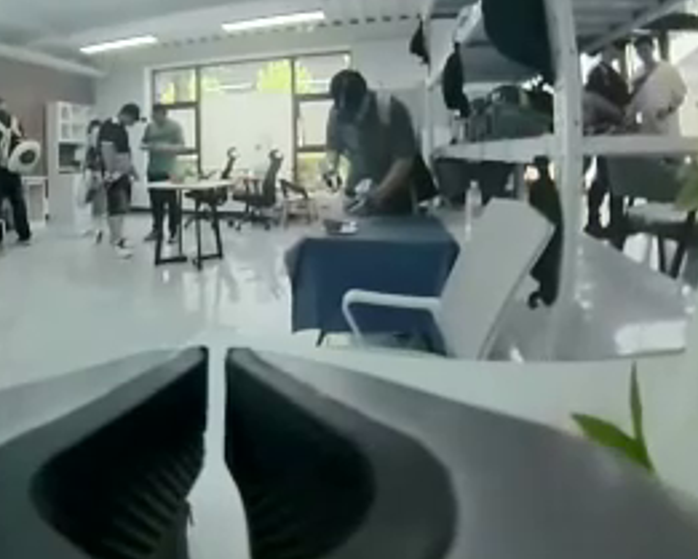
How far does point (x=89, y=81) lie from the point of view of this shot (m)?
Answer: 4.49 metres
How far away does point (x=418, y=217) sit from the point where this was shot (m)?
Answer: 2.25 metres
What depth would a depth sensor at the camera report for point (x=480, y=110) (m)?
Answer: 1.75 metres
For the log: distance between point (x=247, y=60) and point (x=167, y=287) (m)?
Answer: 2.98 metres
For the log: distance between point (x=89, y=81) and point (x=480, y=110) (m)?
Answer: 5.49 metres
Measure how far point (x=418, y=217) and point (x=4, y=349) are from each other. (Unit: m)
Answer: 2.42 metres
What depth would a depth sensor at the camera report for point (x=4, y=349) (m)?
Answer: 1.78 metres
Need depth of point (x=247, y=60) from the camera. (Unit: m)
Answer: 4.25 metres
